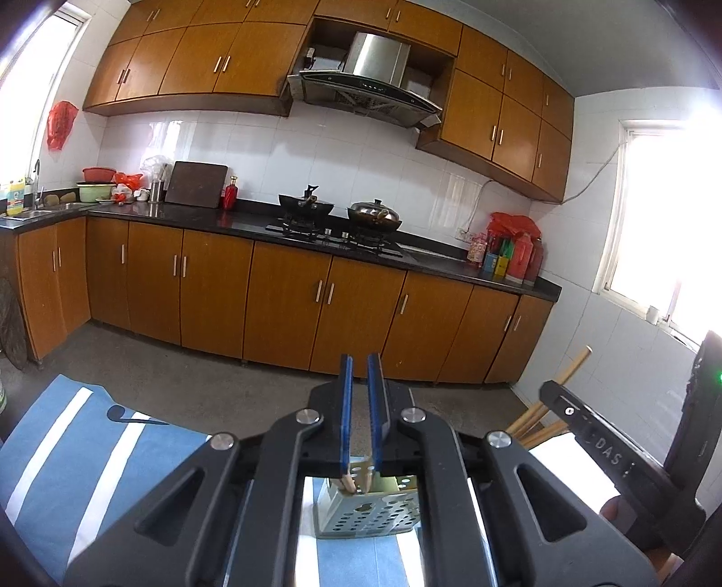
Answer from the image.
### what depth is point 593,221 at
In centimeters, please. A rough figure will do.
131cm

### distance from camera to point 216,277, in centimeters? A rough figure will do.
123cm

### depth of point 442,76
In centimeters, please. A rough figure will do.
134cm

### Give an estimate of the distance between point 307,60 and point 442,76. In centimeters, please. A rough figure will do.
89cm

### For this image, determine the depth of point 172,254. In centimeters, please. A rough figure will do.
115cm

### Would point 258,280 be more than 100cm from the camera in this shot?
yes

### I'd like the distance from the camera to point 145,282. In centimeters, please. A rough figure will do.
116cm

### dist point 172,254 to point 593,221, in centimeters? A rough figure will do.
252cm

